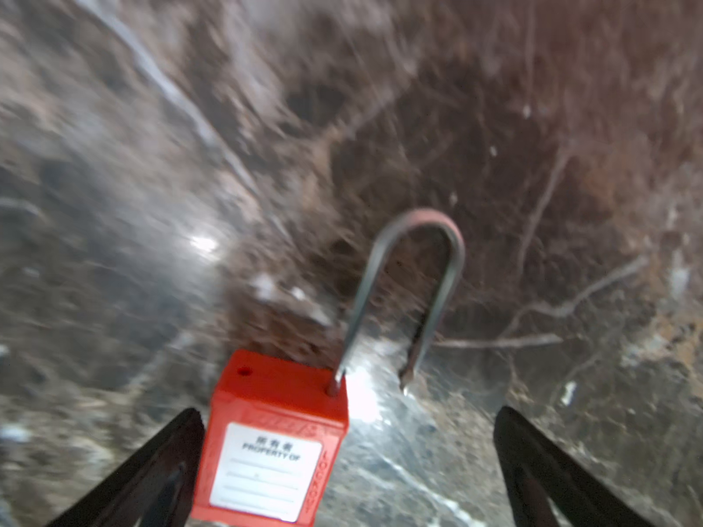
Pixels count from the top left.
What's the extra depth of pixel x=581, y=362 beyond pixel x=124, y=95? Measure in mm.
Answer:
about 34 millimeters
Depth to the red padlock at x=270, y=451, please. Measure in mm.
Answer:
about 83 millimeters
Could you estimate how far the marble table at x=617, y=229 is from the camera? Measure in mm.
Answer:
about 92 millimeters
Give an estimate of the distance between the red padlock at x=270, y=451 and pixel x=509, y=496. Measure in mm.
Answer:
about 72 millimeters
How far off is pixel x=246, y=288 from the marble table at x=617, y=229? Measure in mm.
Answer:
about 116 millimeters
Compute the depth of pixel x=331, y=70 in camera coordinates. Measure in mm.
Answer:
about 74 millimeters
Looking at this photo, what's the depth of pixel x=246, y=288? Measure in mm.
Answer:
about 92 millimeters
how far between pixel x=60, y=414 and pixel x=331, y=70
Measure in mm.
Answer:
about 139 millimeters
